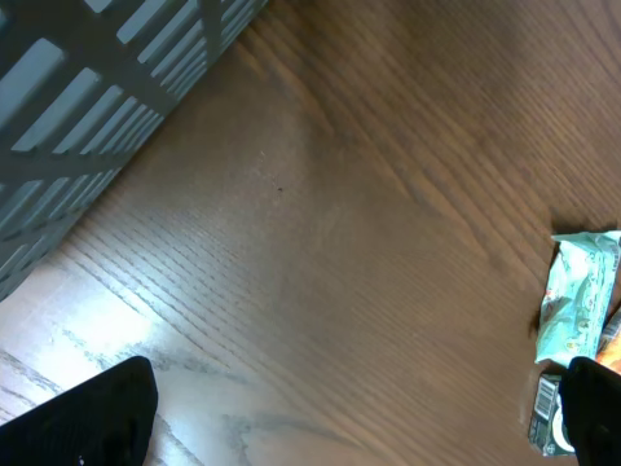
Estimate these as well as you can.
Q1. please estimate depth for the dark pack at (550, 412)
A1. Around 33.9 cm.

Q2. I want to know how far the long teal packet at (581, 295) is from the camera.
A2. It's roughly 31.4 cm from the lens.

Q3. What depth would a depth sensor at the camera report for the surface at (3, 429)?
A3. Its depth is about 7.0 cm.

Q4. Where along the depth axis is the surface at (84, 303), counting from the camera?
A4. The surface at (84, 303) sits about 29.9 cm away.

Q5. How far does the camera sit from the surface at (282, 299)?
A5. Looks like 31.5 cm.

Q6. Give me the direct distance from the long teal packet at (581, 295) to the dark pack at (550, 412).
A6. That's roughly 10.8 cm.

